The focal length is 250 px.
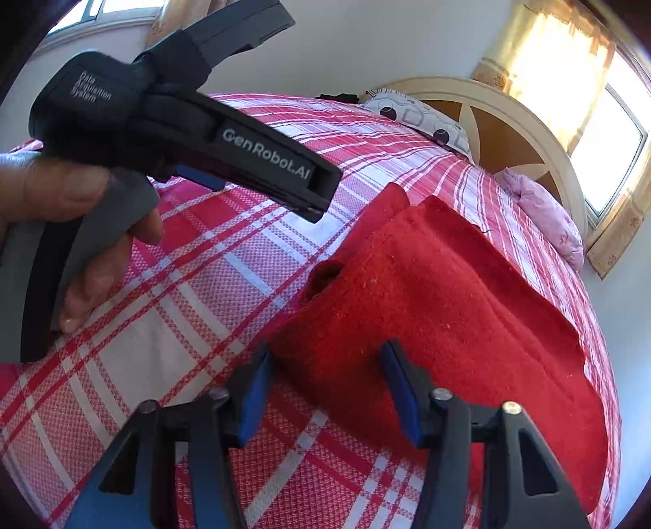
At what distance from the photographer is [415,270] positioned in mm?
144

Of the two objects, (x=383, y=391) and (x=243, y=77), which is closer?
(x=383, y=391)

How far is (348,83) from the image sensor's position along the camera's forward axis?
4.506ft

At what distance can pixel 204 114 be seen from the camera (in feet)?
0.19

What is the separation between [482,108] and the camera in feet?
3.33

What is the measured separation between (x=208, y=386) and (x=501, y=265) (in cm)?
28.0

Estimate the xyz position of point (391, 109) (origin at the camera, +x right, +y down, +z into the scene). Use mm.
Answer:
(289, -779, 920)

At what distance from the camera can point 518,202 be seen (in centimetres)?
83.1

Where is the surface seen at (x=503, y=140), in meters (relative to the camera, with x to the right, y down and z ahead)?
(1.044, -0.834, 1.039)

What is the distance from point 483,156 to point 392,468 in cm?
164.8

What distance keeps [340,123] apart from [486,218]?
382 mm

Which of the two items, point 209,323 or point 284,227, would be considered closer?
point 209,323

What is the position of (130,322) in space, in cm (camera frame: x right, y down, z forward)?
(-9.5, 2.0, 9.1)

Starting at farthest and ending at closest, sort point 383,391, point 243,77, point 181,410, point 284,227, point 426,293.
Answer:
point 243,77 → point 284,227 → point 426,293 → point 383,391 → point 181,410

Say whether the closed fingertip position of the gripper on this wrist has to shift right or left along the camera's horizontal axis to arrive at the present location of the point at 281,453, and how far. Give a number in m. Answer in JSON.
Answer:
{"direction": "left", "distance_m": 0.021}

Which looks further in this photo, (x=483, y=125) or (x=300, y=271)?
(x=483, y=125)

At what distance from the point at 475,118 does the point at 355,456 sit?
66.36 inches

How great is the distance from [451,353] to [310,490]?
10.1 cm

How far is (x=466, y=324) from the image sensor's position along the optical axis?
0.457 ft

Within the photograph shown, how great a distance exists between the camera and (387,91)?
3.201 ft

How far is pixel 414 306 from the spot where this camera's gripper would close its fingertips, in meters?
0.05

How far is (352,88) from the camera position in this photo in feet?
4.53

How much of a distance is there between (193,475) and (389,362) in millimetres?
85

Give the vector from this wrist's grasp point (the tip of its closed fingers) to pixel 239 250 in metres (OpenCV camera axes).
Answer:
(-0.056, -0.055, 0.017)

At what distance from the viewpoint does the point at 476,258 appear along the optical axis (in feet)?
0.74

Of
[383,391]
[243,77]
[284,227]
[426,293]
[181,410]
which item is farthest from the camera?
[243,77]

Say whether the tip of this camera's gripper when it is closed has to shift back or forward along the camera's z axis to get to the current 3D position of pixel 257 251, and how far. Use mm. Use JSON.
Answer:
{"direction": "forward", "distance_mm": 21}
